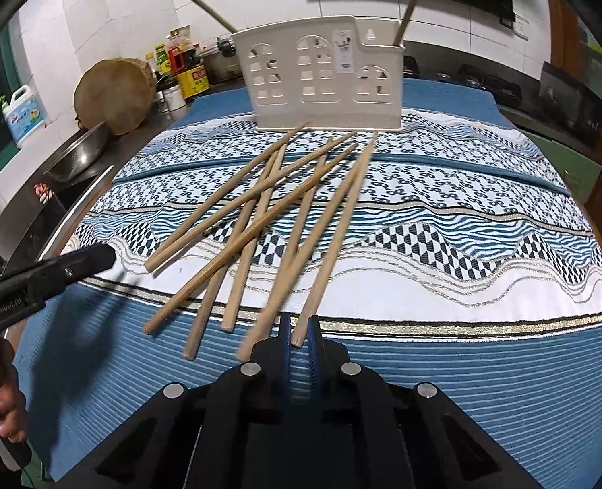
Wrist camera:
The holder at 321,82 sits 0.236 m from the camera.
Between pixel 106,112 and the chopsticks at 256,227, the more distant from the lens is pixel 106,112.
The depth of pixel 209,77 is 0.783 m.
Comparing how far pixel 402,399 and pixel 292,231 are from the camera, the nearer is pixel 402,399.
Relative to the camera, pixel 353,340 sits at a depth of 0.122 m.
